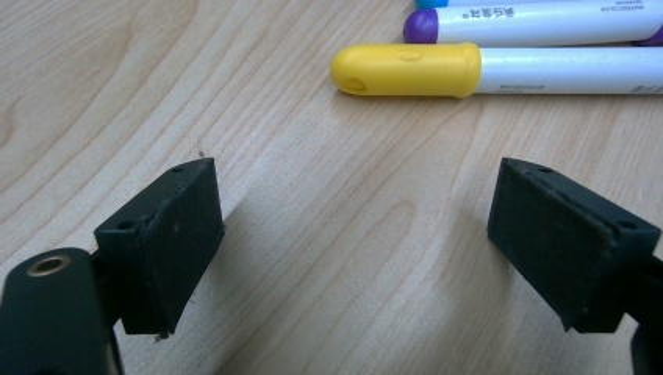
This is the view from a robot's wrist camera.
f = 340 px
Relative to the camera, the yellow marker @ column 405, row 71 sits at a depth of 4.2 inches.
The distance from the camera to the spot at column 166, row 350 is 3.4 inches.
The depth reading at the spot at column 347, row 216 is 4.0 inches.
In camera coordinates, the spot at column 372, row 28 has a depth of 5.2 inches.
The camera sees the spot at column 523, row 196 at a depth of 3.0 inches.
